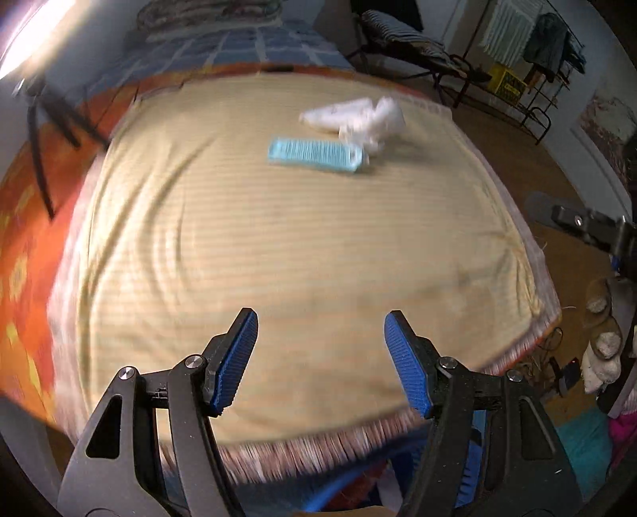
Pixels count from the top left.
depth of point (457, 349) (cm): 18.3
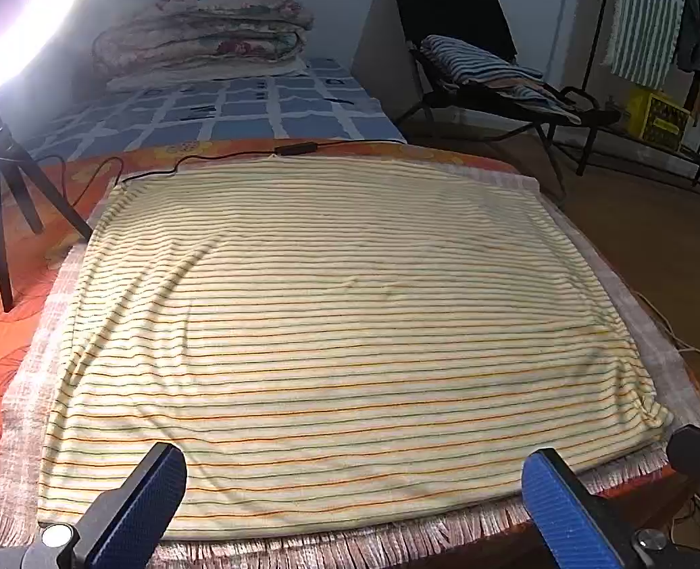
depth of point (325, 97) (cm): 104.8
